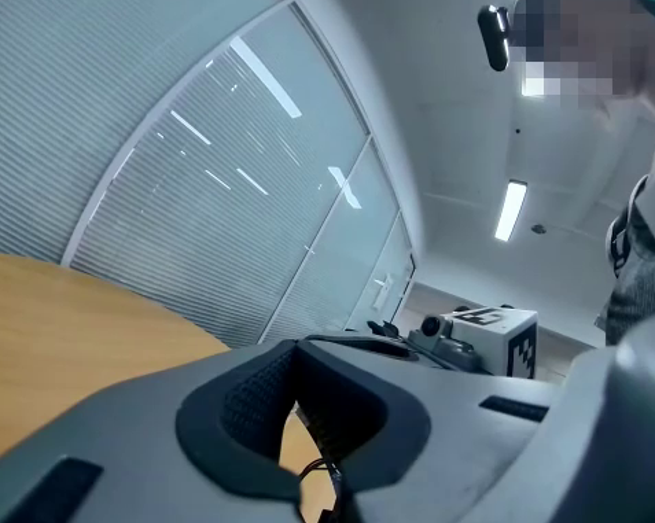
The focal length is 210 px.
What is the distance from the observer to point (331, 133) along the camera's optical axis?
1169 mm

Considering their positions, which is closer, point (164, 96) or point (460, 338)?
point (460, 338)

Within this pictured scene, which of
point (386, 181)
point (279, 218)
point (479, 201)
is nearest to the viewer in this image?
point (279, 218)

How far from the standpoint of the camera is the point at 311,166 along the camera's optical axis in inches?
44.36

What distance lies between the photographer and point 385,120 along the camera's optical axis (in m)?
1.61

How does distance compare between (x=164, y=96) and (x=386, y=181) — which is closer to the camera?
(x=164, y=96)

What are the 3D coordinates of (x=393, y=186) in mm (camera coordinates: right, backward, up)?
(685, -2011, 754)

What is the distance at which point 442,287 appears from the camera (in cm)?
377.4

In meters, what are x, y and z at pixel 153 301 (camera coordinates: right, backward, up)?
(-0.671, -0.641, -0.174)

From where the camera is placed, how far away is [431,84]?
1.72 metres

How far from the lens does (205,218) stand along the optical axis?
0.77 m

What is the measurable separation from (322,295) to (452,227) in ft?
11.29

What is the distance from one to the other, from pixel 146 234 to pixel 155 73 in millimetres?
608

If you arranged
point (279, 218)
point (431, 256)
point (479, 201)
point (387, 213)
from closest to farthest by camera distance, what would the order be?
point (279, 218) → point (387, 213) → point (479, 201) → point (431, 256)

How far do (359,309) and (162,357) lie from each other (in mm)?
2058

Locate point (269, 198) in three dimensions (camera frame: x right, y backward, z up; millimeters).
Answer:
(-289, -988, 321)

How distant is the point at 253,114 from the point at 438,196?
3.23 metres

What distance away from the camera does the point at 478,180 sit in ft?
8.58

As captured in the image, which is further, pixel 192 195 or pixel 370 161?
pixel 370 161

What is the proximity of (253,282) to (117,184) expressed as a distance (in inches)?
30.77

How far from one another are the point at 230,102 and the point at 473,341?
1029mm

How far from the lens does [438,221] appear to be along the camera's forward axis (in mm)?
3854

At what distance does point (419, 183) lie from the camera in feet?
8.68
